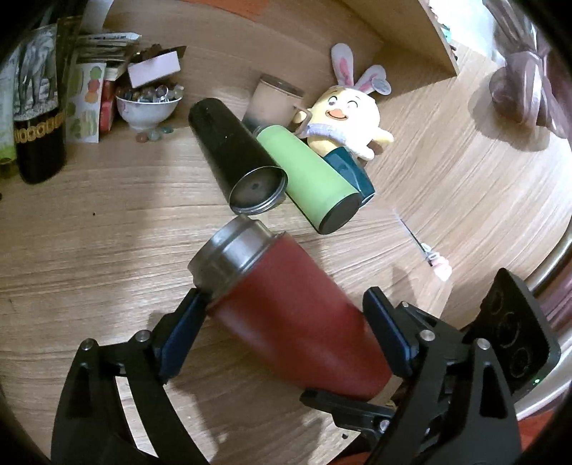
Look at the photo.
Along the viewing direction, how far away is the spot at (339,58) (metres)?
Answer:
0.359
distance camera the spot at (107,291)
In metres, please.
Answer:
0.108
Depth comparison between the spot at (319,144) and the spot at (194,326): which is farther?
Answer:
spot at (319,144)
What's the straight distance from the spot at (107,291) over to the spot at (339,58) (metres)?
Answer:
0.544
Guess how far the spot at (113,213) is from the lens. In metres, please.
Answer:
0.149
